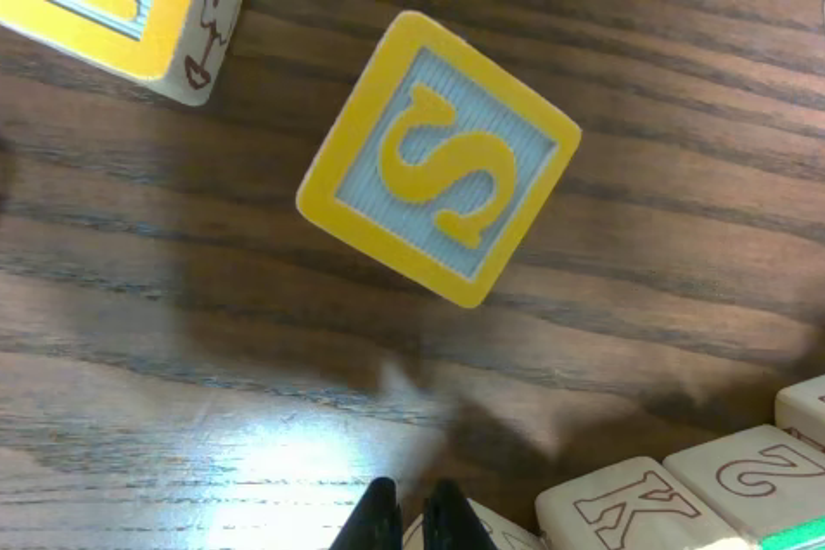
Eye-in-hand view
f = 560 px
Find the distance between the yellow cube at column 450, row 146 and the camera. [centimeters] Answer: 7.4 cm from the camera.
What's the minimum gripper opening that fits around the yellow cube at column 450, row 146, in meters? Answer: Around 0.029 m, I'd say.
